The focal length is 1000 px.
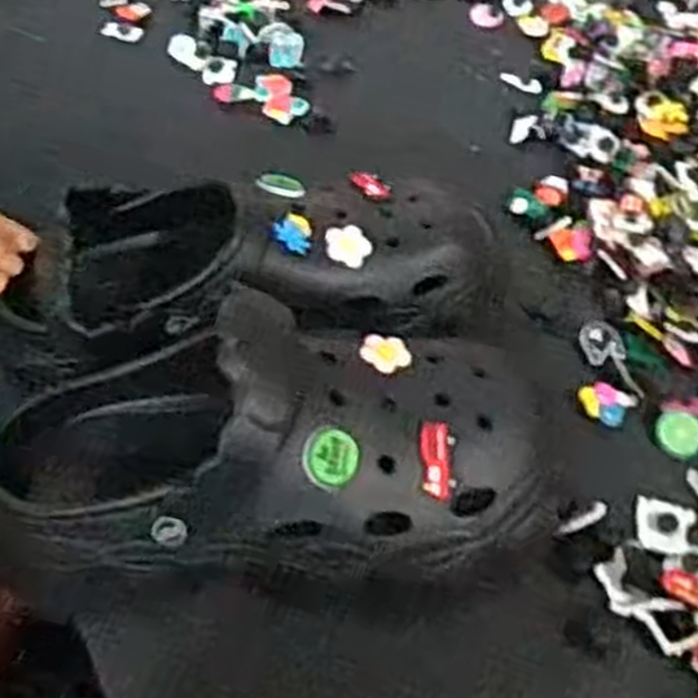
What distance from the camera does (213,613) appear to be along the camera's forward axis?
0.472m

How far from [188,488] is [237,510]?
0.024m

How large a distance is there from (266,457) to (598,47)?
0.469 metres

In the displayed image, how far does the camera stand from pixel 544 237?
64.4 cm

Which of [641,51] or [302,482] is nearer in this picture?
[302,482]

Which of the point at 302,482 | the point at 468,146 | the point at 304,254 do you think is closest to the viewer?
the point at 302,482

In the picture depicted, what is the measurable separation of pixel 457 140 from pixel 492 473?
303 mm

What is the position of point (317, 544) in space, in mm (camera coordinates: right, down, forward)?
(-13, 84, 469)

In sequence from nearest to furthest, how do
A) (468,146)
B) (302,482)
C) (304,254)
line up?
(302,482), (304,254), (468,146)

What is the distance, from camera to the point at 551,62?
2.439 ft

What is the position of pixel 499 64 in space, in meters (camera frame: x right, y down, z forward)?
(0.117, -0.221, 0.748)

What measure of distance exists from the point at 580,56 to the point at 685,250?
20.4 cm

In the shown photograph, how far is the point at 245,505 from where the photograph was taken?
459 mm

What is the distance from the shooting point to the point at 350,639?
0.480 metres

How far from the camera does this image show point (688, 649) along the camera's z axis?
0.489 metres

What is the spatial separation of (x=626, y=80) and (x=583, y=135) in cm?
6.2

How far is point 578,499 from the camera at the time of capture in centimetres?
53.4

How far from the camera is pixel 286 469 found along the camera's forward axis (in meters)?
0.453

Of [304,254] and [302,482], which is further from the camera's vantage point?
[304,254]

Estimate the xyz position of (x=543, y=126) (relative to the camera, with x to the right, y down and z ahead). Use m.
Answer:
(0.142, -0.162, 0.705)

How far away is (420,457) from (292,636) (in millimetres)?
97

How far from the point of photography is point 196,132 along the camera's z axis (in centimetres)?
69.7
